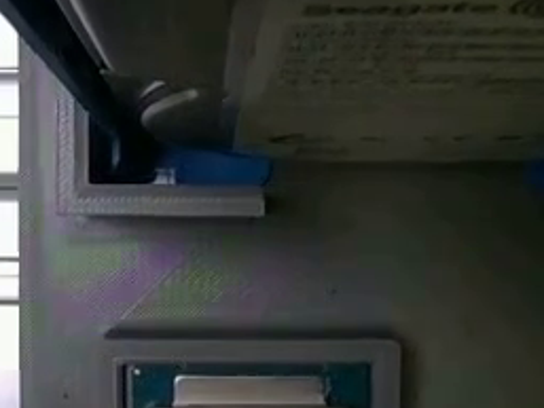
The z-distance from the camera to point (x=432, y=345) is 16.9 centimetres.
The z-distance from the camera to point (x=451, y=220) is 17.0 centimetres.
The z-distance from the camera to point (x=515, y=271) is 17.1 centimetres.
The z-distance from the camera to point (x=494, y=347) is 17.0 centimetres.
The z-distance from the camera to point (x=43, y=406) is 16.2 centimetres.
